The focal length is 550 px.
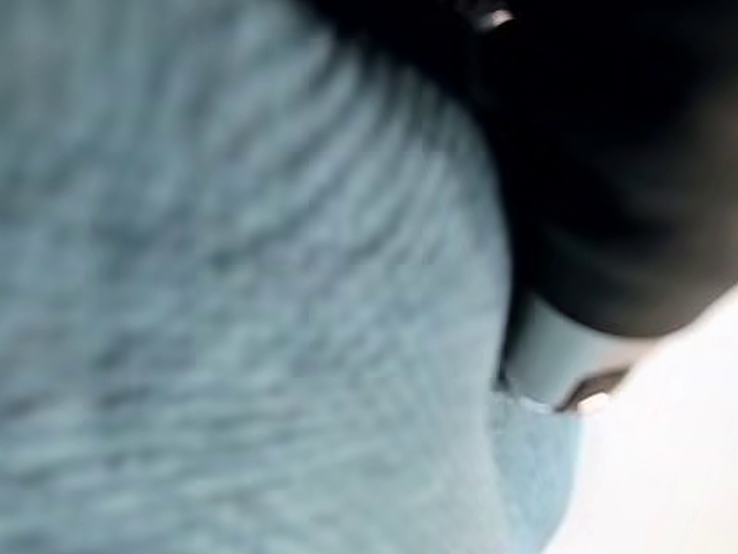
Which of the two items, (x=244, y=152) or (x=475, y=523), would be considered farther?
(x=475, y=523)

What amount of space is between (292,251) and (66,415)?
0.021 meters

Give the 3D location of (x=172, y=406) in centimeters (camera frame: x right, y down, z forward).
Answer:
(-1.6, 1.1, 4.8)

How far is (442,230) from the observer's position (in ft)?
0.194

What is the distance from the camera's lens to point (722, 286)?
64 millimetres

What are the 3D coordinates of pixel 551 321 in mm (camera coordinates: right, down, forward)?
(25, 6, 74)

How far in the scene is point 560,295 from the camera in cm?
7.2

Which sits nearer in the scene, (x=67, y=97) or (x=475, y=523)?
(x=67, y=97)

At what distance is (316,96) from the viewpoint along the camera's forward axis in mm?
50

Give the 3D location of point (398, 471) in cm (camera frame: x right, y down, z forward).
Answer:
(0.3, 2.1, 6.1)

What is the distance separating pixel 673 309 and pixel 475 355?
2.7 cm

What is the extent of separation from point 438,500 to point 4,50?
59 millimetres

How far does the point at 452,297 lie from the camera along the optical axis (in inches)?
2.42

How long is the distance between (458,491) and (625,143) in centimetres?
4.5

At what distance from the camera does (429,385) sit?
0.062 meters

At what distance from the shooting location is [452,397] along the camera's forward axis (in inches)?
2.54

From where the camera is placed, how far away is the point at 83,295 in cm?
4.4

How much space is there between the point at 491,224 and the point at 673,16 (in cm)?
2.8

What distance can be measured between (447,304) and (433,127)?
0.019 m

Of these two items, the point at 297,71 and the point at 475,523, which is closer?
the point at 297,71

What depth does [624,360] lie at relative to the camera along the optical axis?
7.5 cm
